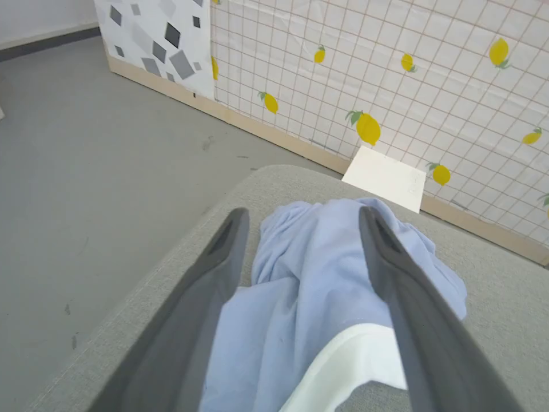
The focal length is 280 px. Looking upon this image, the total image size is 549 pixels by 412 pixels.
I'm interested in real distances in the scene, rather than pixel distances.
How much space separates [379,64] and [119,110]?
948 mm

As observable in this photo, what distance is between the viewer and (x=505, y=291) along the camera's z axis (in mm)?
307

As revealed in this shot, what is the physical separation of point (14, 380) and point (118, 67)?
116.9cm

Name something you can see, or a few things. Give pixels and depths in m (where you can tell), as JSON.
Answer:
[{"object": "floor", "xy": [43, 171], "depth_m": 0.836}, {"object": "garment", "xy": [306, 275], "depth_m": 0.208}, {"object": "lemon-print panel", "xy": [443, 86], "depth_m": 0.661}, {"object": "block", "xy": [386, 177], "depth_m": 0.788}, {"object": "band", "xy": [351, 360]}]

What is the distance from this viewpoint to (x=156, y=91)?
1204 millimetres

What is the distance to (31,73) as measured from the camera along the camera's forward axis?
47.09 inches

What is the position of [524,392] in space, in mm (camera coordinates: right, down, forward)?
(227, 171, 231)

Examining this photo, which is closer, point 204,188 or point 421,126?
point 421,126

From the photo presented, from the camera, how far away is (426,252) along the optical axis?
266 millimetres

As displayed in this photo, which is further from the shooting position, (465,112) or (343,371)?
(465,112)

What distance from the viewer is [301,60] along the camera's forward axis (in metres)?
0.799

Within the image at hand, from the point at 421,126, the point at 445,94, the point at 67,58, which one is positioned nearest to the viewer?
the point at 445,94

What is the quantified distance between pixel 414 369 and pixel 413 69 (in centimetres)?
79.4

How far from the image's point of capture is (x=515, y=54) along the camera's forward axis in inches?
21.71

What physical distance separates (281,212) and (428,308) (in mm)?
218

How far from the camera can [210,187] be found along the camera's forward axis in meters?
0.871

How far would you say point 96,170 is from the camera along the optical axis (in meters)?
0.861

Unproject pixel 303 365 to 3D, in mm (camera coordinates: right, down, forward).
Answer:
(19, 103, 181)
